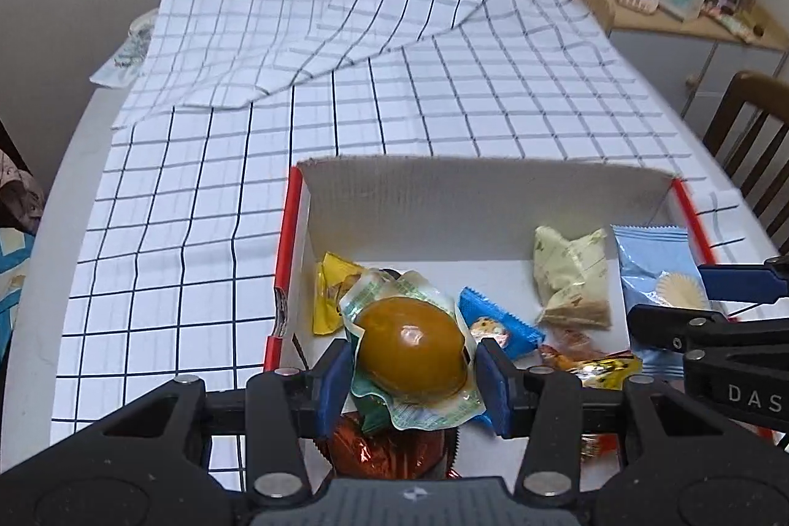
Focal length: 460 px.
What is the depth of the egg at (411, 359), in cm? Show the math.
Actual size ≈ 3.5 cm
Opposite edges: (408, 298), (413, 400)
Size in the image = √((413 − 408)² + (400 − 298)²) = 102 px
Depth = focal length × actual size ÷ size in the image = 460 × 3.5 ÷ 102 = 15.8 cm
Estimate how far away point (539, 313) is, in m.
0.353
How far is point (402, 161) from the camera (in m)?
0.297
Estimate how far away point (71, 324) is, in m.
0.317
